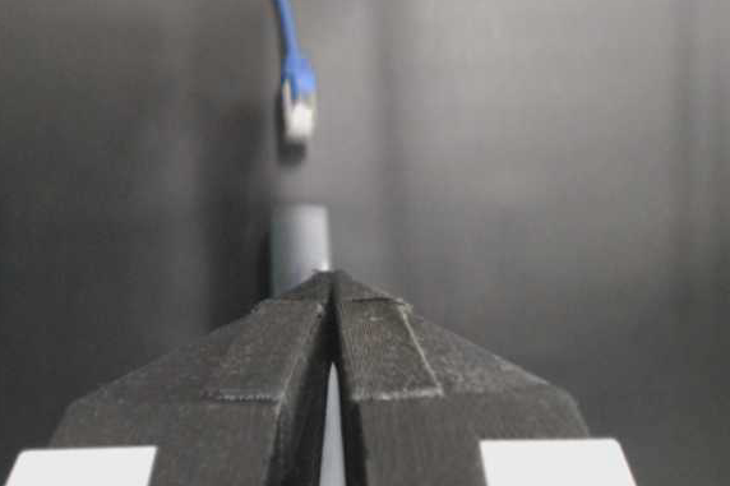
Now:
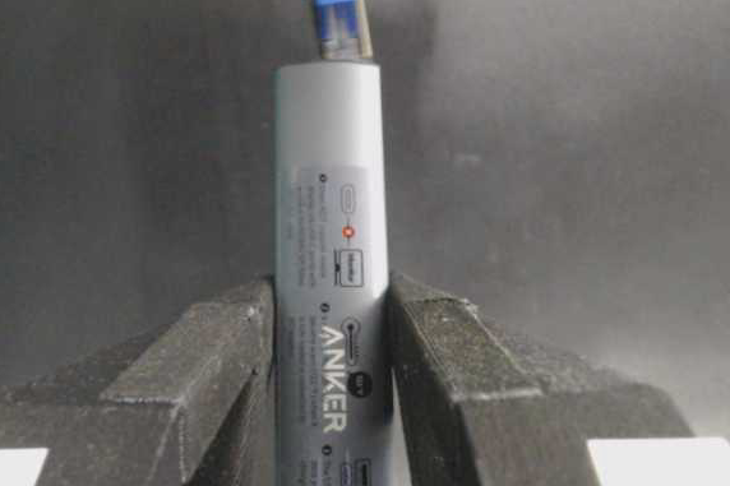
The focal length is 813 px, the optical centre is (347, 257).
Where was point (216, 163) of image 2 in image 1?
[225, 168]
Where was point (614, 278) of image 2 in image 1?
[523, 284]
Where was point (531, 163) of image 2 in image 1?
[460, 196]
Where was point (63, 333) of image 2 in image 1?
[83, 276]
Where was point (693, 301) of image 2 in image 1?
[585, 307]
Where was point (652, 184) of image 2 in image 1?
[551, 219]
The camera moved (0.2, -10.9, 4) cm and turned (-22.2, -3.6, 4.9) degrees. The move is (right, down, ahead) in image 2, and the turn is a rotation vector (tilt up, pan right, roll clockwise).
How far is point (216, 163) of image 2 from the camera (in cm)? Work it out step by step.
In image 1: (225, 168)
Lens distortion: small
Without the rotation = (225, 168) rotated by (22.2, 3.6, -4.9) degrees = (243, -170)
Disparity in y = -170 - 163 = -333 px
Pixels from centre = -170 - 257 = -427 px
Depth = (focal length × move down - pixels from centre × move ahead) / disparity = (813 × (-10.9) - (-427) × 4) / (-333) = (-8861.7 - (-1708)) / (-333) = -7153.7 / (-333) = 21.5 cm
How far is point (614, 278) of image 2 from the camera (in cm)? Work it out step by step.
In image 1: (523, 284)
Lens distortion: small
Without the rotation = (523, 284) rotated by (22.2, 3.6, -4.9) degrees = (580, -65)
Disparity in y = -65 - 278 = -343 px
Pixels from centre = -65 - 257 = -322 px
Depth = (focal length × move down - pixels from centre × move ahead) / disparity = (813 × (-10.9) - (-322) × 4) / (-343) = (-8861.7 - (-1288)) / (-343) = -7573.7 / (-343) = 22.1 cm
